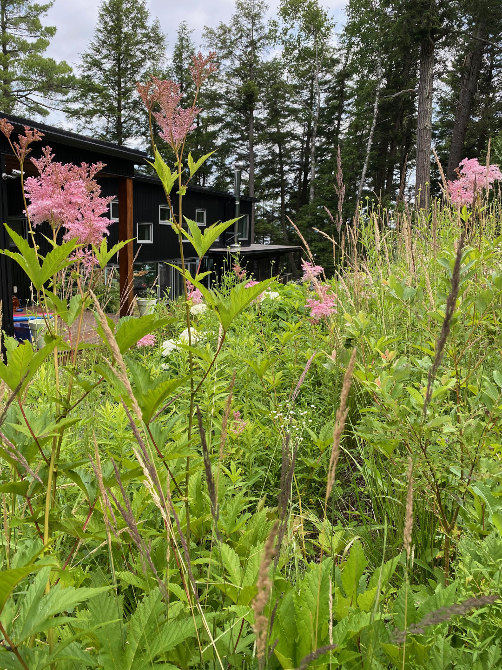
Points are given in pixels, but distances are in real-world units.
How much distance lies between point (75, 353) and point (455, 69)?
83.9 ft

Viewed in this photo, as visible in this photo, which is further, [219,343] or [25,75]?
[25,75]

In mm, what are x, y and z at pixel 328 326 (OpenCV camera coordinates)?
(405, -45, 2338)

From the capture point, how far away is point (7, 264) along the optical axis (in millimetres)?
7316

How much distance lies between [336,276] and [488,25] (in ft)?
65.7

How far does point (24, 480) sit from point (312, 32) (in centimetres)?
2990

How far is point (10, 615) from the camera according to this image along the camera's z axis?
688 mm

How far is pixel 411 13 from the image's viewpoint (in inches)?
469

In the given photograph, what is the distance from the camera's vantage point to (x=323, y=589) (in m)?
0.87

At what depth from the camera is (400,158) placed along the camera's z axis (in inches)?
989

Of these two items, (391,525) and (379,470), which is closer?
(391,525)

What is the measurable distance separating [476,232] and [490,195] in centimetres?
878

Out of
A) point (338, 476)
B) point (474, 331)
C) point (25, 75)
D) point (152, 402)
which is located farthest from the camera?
point (25, 75)

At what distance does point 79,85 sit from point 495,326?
2485cm

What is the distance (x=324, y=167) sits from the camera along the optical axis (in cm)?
2650

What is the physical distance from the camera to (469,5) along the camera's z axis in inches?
508

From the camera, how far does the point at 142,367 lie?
3.03ft

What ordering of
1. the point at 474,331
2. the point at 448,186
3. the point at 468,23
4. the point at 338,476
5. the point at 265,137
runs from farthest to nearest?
the point at 265,137 > the point at 468,23 > the point at 448,186 > the point at 338,476 > the point at 474,331

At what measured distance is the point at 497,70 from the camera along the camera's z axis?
21781mm

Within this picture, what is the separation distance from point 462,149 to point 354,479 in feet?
78.2

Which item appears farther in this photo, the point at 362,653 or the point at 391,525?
the point at 391,525

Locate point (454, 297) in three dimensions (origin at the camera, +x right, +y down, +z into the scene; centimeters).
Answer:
(27, -5, 60)

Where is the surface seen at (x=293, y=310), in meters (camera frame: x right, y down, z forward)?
(0.43, -0.25, 4.44)
